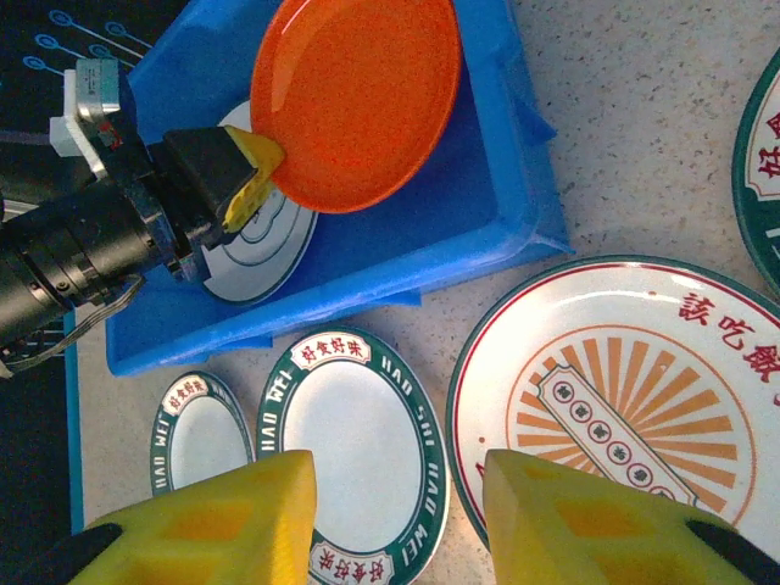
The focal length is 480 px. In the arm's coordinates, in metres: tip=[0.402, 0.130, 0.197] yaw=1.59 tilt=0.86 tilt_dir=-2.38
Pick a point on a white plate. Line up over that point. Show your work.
White plate: pixel (629, 371)
Spot straight below the gripper: (622, 404)
Gap right in the image: about 0.004 m
Gap up in the image: about 0.016 m
Image right, in the arm's axes = (cos(yaw), sin(yaw)) = (cos(1.59), sin(1.59)) = (-0.019, 1.000)
Image up, in the arm's axes = (-sin(yaw), cos(yaw)) = (-1.000, -0.019)
Move = gap right * image right + gap up * image up = 0.004 * (-0.019, 1.000) + 0.016 * (-1.000, -0.019) = (-0.016, 0.004) m
New position = tip + move = (0.402, 0.130) + (-0.016, 0.004) = (0.386, 0.134) m
Distance to move = sqrt((-0.016)^2 + 0.004^2) = 0.016 m
Already lined up (within 0.02 m)? 0.016 < 0.02, so yes
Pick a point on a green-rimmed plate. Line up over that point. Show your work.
Green-rimmed plate: pixel (757, 152)
Spot straight below the gripper: (622, 404)
Gap right in the image: about 0.063 m
Gap up in the image: about 0.106 m
Image right, in the arm's axes = (cos(yaw), sin(yaw)) = (cos(1.59), sin(1.59)) = (-0.019, 1.000)
Image up, in the arm's axes = (-sin(yaw), cos(yaw)) = (-1.000, -0.019)
Move = gap right * image right + gap up * image up = 0.063 * (-0.019, 1.000) + 0.106 * (-1.000, -0.019) = (-0.107, 0.061) m
New position = tip + move = (0.402, 0.130) + (-0.107, 0.061) = (0.295, 0.191) m
Distance to move = sqrt((-0.107)^2 + 0.061^2) = 0.123 m
Already lined up (within 0.02 m)? 0.123 >= 0.02, so no
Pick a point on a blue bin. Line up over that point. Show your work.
Blue bin: pixel (478, 213)
Spot straight below the gripper: (622, 404)
Gap right in the image: about -0.072 m
Gap up in the image: about 0.109 m
Image right, in the arm's axes = (cos(yaw), sin(yaw)) = (cos(1.59), sin(1.59)) = (-0.019, 1.000)
Image up, in the arm's axes = (-sin(yaw), cos(yaw)) = (-1.000, -0.019)
Move = gap right * image right + gap up * image up = -0.072 * (-0.019, 1.000) + 0.109 * (-1.000, -0.019) = (-0.108, -0.074) m
New position = tip + move = (0.402, 0.130) + (-0.108, -0.074) = (0.294, 0.056) m
Distance to move = sqrt((-0.108)^2 + (-0.074)^2) = 0.131 m
Already lined up (within 0.02 m)? 0.131 >= 0.02, so no
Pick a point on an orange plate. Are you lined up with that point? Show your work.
Orange plate: pixel (356, 78)
Spot straight below the gripper: (622, 404)
Gap right in the image: about -0.126 m
Gap up in the image: about 0.196 m
Image right, in the arm's axes = (cos(yaw), sin(yaw)) = (cos(1.59), sin(1.59)) = (-0.019, 1.000)
Image up, in the arm's axes = (-sin(yaw), cos(yaw)) = (-1.000, -0.019)
Move = gap right * image right + gap up * image up = -0.126 * (-0.019, 1.000) + 0.196 * (-1.000, -0.019) = (-0.194, -0.130) m
New position = tip + move = (0.402, 0.130) + (-0.194, -0.130) = (0.208, 0.000) m
Distance to move = sqrt((-0.194)^2 + (-0.130)^2) = 0.234 m
Lined up (within 0.02 m)? 0.234 >= 0.02, so no
